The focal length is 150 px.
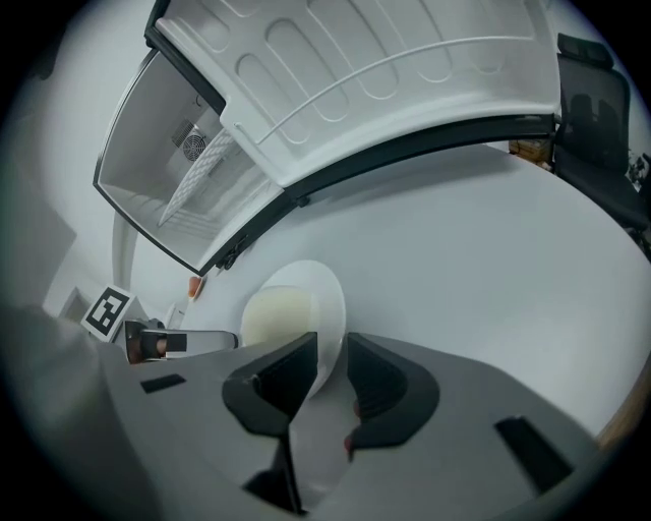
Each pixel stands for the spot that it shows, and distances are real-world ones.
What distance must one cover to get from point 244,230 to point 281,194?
130mm

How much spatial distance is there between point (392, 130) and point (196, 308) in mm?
653

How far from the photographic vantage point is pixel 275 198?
0.308 meters

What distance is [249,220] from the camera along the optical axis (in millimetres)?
328

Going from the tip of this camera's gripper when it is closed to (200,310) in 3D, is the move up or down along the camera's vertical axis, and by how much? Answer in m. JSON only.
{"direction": "down", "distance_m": 0.106}

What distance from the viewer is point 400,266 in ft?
0.426

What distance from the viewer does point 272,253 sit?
0.284 meters

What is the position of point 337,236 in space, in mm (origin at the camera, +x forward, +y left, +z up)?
(200, -9, 29)

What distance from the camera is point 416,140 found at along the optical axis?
0.139 metres

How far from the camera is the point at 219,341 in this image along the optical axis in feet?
0.448

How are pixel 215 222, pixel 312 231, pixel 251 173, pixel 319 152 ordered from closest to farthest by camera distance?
pixel 319 152
pixel 312 231
pixel 251 173
pixel 215 222

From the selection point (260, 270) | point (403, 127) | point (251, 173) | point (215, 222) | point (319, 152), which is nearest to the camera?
point (403, 127)

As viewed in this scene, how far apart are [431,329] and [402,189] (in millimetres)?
162

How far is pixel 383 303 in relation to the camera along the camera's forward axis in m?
0.122

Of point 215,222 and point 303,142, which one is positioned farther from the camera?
point 215,222

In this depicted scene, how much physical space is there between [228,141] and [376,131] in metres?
0.380

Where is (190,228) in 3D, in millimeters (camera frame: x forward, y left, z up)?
(403, 464, 100)

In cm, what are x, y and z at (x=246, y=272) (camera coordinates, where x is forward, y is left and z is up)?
(31.3, 18.4, -3.0)

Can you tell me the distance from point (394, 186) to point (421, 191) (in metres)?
0.041

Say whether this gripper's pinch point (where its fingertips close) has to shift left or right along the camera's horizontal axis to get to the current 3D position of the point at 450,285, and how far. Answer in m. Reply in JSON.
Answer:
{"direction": "right", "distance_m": 0.096}

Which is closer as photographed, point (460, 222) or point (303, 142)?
point (460, 222)

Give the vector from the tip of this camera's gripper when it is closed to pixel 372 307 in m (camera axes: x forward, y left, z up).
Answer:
(0.019, -0.043, 0.011)

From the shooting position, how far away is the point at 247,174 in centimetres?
42.8

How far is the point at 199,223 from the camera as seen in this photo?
1.462 ft

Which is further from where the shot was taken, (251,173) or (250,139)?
(251,173)

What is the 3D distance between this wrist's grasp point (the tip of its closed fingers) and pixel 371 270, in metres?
0.074

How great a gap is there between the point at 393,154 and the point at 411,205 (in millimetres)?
72
